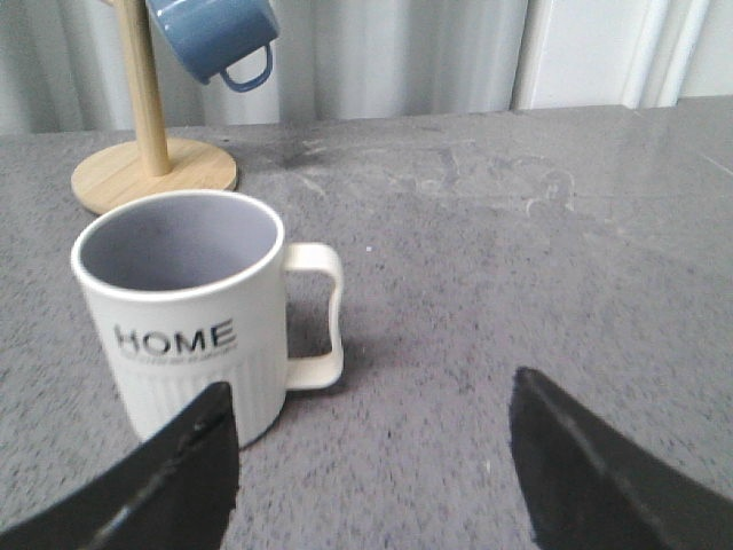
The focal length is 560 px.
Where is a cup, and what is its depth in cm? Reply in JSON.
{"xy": [179, 269], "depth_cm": 26.6}
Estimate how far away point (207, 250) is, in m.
0.27
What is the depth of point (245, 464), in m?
0.25
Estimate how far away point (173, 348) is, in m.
0.21
